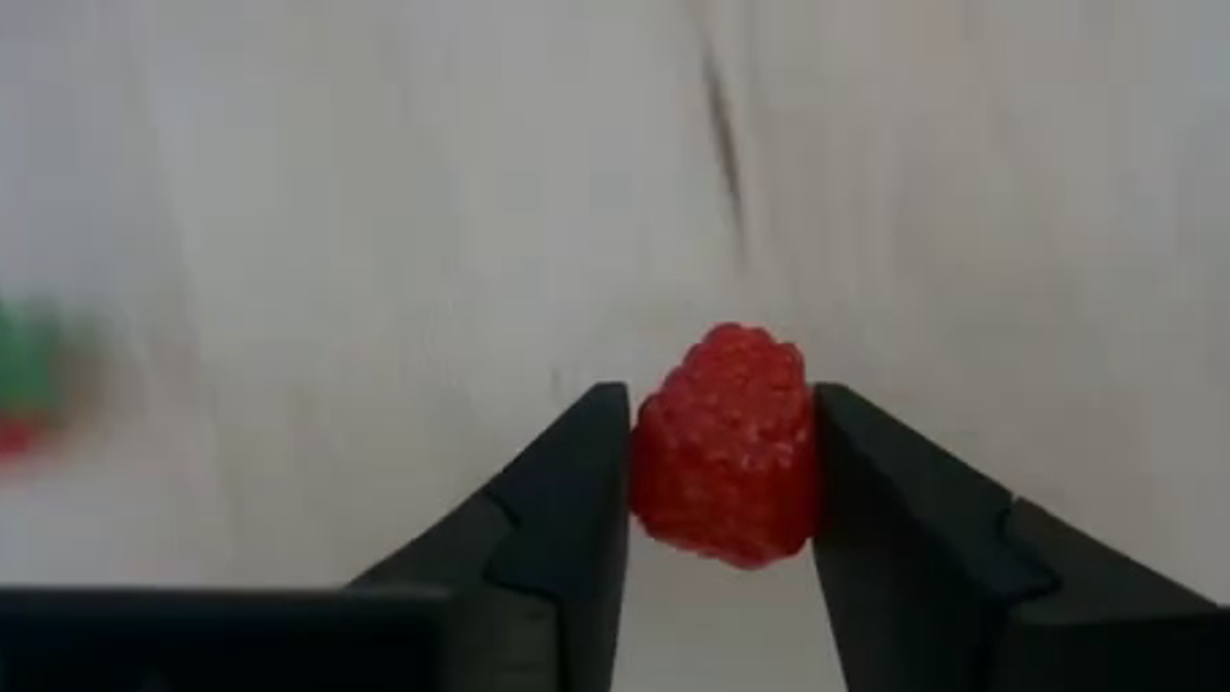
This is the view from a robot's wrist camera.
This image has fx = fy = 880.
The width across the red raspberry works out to 2 centimetres.
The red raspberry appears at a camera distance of 9 centimetres.
